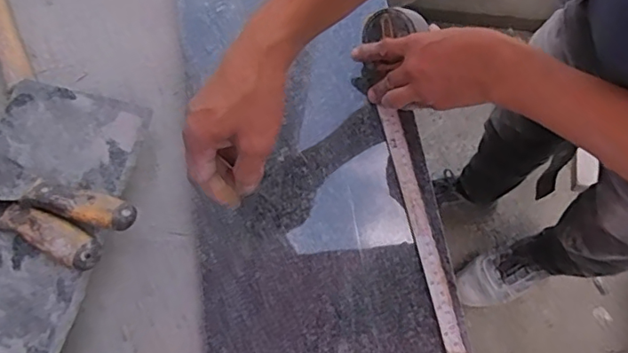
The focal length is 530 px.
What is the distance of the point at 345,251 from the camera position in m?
0.565

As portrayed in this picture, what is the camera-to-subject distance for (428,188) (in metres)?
0.572

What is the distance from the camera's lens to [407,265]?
553 mm

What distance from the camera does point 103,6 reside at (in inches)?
27.91

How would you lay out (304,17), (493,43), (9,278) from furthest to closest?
(9,278) > (493,43) > (304,17)

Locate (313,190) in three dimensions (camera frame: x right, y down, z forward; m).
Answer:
(0.000, 0.014, 0.584)

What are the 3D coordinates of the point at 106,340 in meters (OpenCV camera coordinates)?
(-0.211, 0.165, 0.575)

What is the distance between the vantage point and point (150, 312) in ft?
1.922

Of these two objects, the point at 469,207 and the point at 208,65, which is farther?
the point at 469,207

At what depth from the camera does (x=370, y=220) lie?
570mm

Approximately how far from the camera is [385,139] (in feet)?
1.949

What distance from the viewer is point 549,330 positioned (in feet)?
4.141

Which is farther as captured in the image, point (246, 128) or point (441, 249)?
point (441, 249)

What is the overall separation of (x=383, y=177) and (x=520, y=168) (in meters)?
0.505

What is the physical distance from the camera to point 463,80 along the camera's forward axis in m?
0.467

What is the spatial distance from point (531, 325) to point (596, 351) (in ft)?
0.514

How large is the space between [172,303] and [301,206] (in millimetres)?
172

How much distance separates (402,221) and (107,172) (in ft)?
1.018

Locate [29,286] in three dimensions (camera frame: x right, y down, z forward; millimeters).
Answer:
(-266, 101, 528)

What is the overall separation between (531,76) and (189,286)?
1.363 ft

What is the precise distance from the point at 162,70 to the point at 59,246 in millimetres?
257

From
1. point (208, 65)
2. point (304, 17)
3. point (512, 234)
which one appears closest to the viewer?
point (304, 17)

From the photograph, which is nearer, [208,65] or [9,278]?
[9,278]
